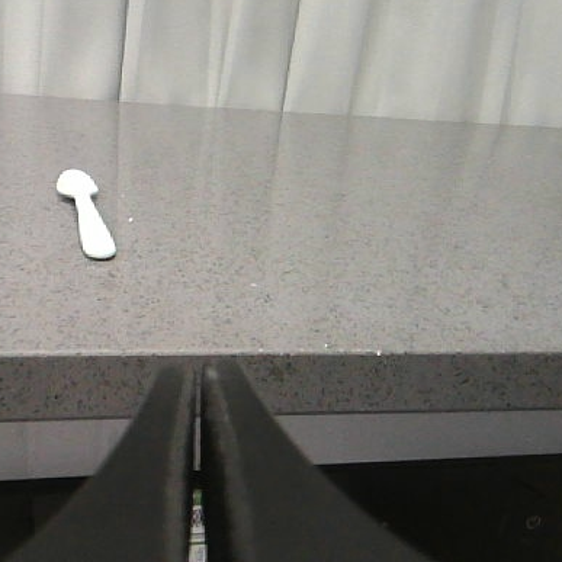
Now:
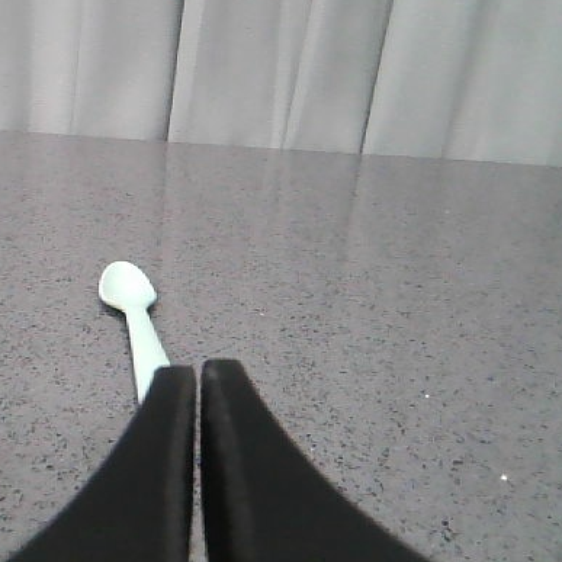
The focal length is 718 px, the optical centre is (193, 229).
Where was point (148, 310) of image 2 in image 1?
[92, 197]
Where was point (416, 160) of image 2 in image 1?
[326, 117]
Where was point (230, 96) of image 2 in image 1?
[170, 64]
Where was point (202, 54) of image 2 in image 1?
[146, 29]
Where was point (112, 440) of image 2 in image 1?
[62, 259]
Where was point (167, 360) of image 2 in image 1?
[102, 221]
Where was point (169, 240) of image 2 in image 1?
[112, 163]
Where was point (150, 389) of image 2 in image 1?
on the gripper
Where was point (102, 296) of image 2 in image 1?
[58, 190]
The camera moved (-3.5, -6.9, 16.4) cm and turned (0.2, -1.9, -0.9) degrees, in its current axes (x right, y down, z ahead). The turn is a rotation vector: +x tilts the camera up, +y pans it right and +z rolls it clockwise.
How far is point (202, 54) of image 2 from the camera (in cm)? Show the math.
Same point in image 1: (146, 29)
Lens distortion: small
Corrected for the turn = (146, 29) rotated by (-0.2, 1.9, 0.9) degrees = (173, 31)
Shift in x = 173 - 202 = -29 px
Pixels from centre = 173 - 193 = -20 px
Depth = (focal length · move right - pixels from centre · move ahead) / shift = (718 · (-3.5) - (-20) · 16.4) / (-29) = (-2513 - (-328)) / (-29) = -2185 / (-29) = 75.3 cm
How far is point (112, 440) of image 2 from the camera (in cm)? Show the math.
Same point in image 1: (62, 259)
Lens distortion: small
Corrected for the turn = (62, 259) rotated by (-0.2, 1.9, 0.9) degrees = (86, 259)
Shift in y = 259 - 440 = -181 px
Pixels from centre = 259 - 229 = 30 px
Depth = (focal length · move down - pixels from centre · move ahead) / shift = (718 · (-6.9) - 30 · 16.4) / (-181) = (-4954.2 - 492) / (-181) = -5446.2 / (-181) = 30.1 cm
